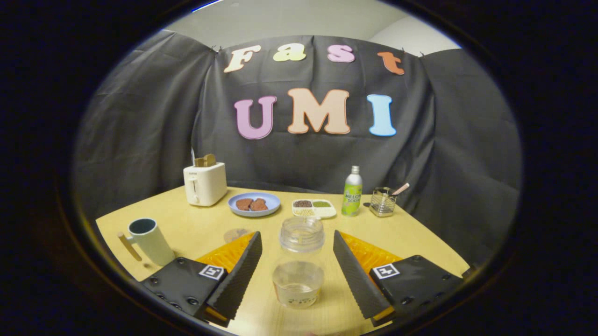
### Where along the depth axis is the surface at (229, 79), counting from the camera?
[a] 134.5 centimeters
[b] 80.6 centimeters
[b] 80.6 centimeters

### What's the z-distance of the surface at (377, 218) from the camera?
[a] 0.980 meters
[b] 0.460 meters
[b] 0.460 meters

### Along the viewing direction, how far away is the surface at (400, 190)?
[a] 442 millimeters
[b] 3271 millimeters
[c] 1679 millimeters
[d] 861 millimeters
[a] 442 millimeters

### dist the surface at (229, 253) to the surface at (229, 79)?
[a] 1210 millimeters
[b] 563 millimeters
[a] 1210 millimeters

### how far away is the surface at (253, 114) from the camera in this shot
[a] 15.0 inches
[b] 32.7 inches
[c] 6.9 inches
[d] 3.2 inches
[b] 32.7 inches

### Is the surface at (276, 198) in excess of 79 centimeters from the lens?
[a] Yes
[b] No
[b] No

